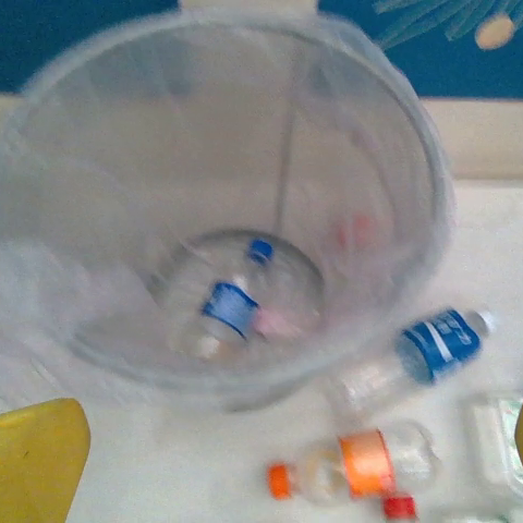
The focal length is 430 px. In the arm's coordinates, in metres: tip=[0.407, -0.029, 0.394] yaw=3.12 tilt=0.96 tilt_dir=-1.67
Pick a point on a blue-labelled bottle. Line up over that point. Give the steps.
Blue-labelled bottle: at (230, 308)
Going straight down, the gripper lands at: (259, 479)
Gap right in the image ≈ -0.036 m
Gap up in the image ≈ 0.155 m
Image right, in the arm's axes = (cos(yaw), sin(yaw)) = (cos(3.12), sin(3.12)) = (-1.000, 0.022)
Image up, in the arm's axes = (-sin(yaw), cos(yaw)) = (-0.022, -1.000)
Move = gap right × image right + gap up × image up = -0.036 × (-1.000, 0.022) + 0.155 × (-0.022, -1.000) = (0.033, -0.156) m
Goal = tip + move = (0.407, -0.029) + (0.033, -0.156) = (0.440, -0.185) m
Distance to move = √(0.033² + (-0.156)²) = 0.159 m
Lined up before moving (within 0.02 m)? 0.159 ≥ 0.02, so no
